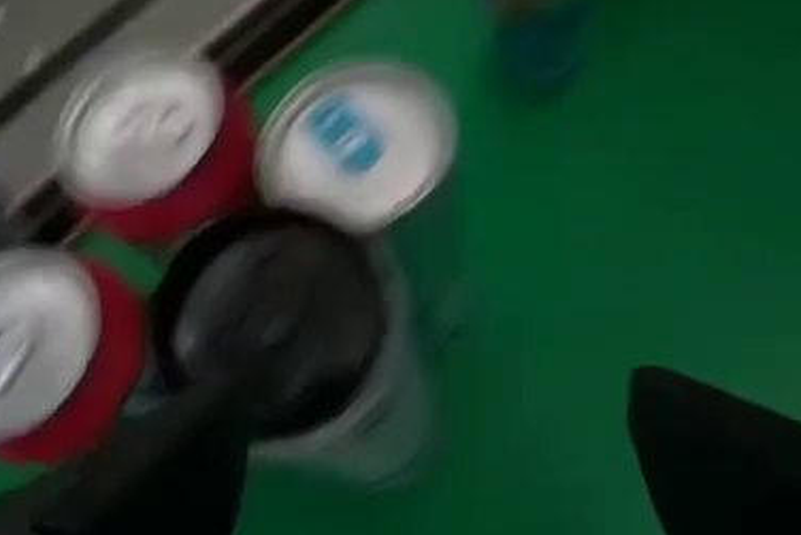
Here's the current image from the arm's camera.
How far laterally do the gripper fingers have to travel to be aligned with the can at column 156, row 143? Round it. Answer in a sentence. Compared with the fingertips, the can at column 156, row 143 sits off to the side by 8 centimetres to the left.
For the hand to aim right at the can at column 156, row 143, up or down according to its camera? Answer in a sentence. From the wrist cam's viewpoint, getting the tool on the can at column 156, row 143 means going up.
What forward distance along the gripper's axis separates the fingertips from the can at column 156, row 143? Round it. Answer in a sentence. The can at column 156, row 143 lies ahead of the gripper tips, along the gripper axis, by 12 centimetres.
